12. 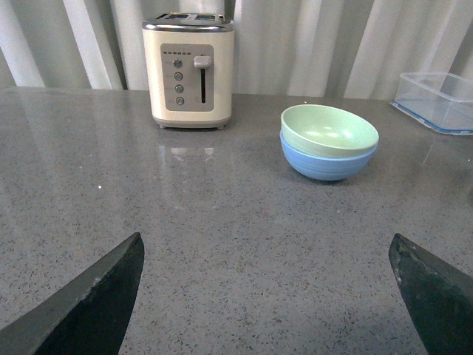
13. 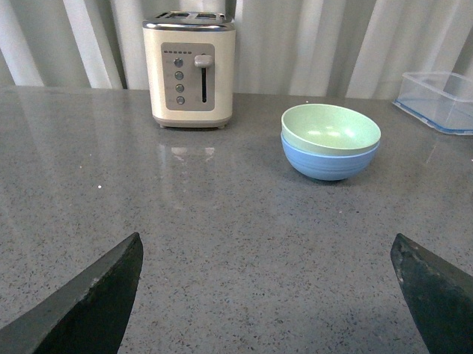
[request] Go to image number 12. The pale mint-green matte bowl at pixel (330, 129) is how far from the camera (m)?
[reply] 0.487 m
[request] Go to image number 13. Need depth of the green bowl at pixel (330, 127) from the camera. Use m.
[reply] 0.490 m
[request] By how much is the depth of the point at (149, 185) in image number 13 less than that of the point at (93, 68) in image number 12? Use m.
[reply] 0.331 m
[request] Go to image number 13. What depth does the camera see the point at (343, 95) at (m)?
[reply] 0.803 m
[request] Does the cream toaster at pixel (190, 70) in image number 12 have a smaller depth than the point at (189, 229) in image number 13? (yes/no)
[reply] no
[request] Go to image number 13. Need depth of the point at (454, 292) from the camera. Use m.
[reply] 0.075 m
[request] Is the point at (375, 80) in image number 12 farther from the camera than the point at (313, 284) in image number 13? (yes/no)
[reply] yes
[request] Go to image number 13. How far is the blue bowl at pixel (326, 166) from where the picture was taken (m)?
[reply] 0.389 m
